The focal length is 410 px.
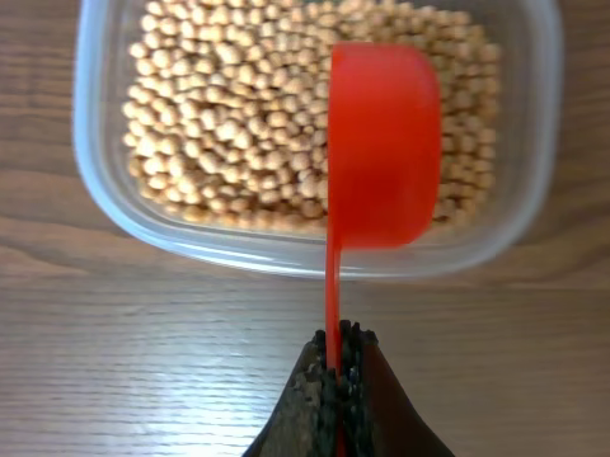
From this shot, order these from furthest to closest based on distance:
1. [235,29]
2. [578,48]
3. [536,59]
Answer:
[578,48] → [235,29] → [536,59]

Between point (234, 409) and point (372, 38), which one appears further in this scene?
point (234, 409)

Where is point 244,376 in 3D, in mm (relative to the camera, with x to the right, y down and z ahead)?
(-31, 76, 215)

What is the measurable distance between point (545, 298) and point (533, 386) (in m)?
0.047

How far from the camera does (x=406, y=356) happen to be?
0.694 feet

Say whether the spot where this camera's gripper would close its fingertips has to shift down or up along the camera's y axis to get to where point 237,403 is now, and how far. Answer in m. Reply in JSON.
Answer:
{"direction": "down", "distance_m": 0.056}

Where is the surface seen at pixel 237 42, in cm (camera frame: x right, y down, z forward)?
(-2.5, -7.0, 15.5)

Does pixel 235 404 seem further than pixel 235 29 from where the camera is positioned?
Yes

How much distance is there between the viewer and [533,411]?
21.0 cm

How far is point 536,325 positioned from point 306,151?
15.4 centimetres

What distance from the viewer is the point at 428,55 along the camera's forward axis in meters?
0.161

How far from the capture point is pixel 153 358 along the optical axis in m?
0.216

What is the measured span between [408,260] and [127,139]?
108 mm

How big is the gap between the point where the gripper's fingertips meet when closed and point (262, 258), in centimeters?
5.3

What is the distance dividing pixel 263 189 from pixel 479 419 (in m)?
0.167

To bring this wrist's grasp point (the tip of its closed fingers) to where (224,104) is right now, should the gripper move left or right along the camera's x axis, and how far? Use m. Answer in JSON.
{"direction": "left", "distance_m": 0.035}

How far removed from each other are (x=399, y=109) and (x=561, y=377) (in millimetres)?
188

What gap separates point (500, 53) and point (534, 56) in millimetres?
19

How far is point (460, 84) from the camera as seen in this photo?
16.0cm

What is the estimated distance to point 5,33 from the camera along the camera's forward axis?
0.212 meters

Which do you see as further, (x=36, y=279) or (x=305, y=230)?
(x=36, y=279)

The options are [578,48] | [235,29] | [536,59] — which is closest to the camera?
[536,59]

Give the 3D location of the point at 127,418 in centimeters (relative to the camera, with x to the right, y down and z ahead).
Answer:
(-9.1, 9.8, 21.8)

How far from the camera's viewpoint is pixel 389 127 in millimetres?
102

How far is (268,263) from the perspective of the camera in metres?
0.139

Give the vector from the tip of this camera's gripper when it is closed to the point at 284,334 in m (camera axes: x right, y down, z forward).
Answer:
(-0.016, 0.020, 0.118)

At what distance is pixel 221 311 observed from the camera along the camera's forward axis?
21.4 cm
